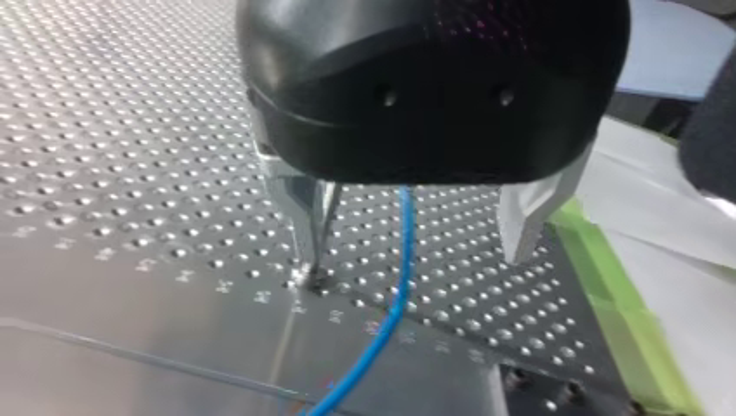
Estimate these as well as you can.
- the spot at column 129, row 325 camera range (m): 0.235
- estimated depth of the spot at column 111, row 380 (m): 0.212
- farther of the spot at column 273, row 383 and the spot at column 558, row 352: spot at column 558, row 352
